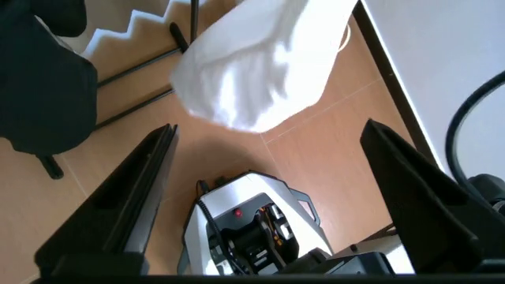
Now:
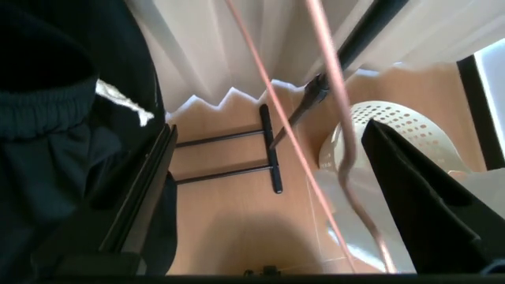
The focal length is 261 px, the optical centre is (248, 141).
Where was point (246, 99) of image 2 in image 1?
[152, 19]
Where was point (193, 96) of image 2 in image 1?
[97, 30]
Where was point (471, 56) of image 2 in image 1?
out of view
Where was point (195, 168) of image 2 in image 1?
[126, 100]
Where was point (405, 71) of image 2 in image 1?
out of view
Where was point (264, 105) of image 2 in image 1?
[173, 23]
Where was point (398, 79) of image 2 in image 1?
out of view
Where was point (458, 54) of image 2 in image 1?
out of view
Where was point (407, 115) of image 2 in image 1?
out of view
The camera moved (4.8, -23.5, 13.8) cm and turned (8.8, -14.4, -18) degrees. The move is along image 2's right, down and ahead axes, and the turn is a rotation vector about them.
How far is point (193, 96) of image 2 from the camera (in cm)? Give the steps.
Match in image 1: (97, 30)
Lens distortion: small
Without the rotation = (97, 30) rotated by (-8.8, 14.4, 18) degrees = (209, 56)
Parallax in y = 56 - 96 = -40 px
Pixels from centre = 56 - 141 = -85 px
Depth = (focal length × move down - pixels from centre × move ahead) / parallax = (261 × (-23.5) - (-85) × 13.8) / (-40) = (-6133.5 - (-1173)) / (-40) = -4960.5 / (-40) = 124.0 cm
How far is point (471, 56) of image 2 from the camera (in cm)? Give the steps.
Match in image 1: out of view, so can't triangulate
Estimated depth ≈ 118.5 cm
